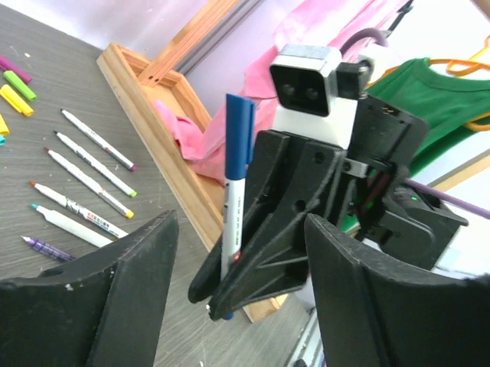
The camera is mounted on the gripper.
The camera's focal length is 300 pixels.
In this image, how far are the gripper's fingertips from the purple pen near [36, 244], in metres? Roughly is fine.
About 0.25 m.
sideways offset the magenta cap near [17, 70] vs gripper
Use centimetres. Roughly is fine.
30 cm to the left.
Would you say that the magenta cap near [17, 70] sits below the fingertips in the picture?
No.
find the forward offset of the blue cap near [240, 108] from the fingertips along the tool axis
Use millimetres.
About 30 mm.
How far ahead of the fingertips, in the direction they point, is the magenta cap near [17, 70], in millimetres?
About 284 mm.
